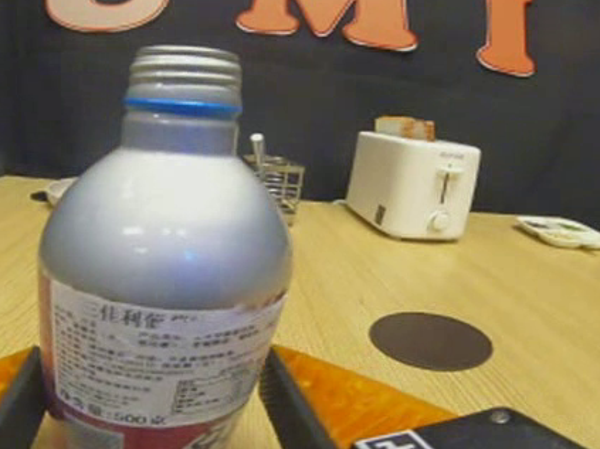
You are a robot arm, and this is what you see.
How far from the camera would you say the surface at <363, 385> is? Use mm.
133

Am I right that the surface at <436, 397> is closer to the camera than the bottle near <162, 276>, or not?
nope

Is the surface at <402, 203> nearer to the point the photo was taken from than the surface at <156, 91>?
nope

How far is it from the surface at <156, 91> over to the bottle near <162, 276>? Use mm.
54

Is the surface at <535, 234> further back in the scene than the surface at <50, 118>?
nope

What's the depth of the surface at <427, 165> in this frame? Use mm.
602

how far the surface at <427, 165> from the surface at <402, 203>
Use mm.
68

